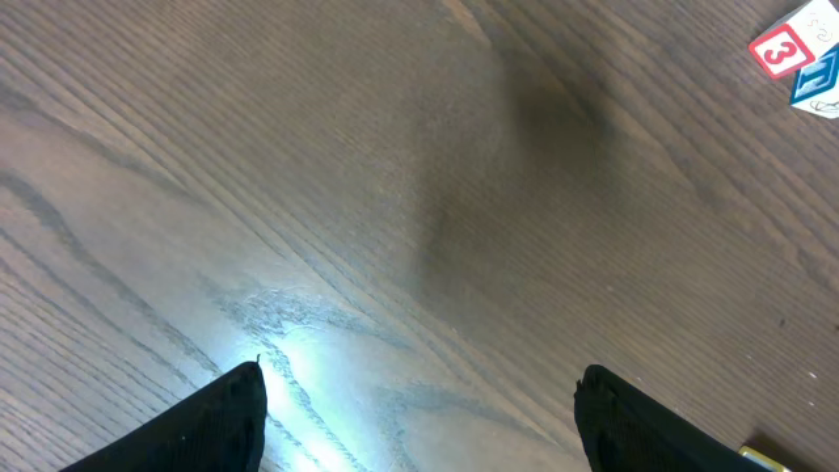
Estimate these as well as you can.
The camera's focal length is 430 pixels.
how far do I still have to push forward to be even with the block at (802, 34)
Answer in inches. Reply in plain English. I'd say 8.2 inches.
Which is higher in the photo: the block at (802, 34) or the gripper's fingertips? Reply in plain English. In the photo, the block at (802, 34) appears higher than the gripper's fingertips.
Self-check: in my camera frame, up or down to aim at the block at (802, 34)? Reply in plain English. Shift up.
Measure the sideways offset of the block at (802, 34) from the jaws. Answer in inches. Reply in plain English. 8.9 inches to the right to line up with the block at (802, 34).
